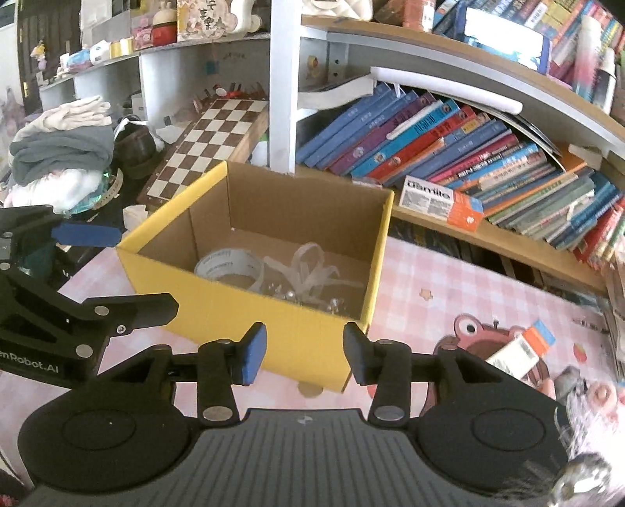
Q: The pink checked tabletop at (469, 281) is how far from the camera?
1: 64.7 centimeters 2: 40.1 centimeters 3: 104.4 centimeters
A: 2
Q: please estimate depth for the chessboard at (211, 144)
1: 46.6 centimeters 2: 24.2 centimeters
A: 1
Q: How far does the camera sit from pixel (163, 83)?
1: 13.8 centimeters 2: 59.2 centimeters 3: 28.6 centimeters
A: 2
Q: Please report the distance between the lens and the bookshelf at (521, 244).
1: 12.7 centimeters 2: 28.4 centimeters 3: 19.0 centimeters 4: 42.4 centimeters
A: 4
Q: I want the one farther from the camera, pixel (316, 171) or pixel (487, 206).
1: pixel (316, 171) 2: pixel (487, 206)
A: 1
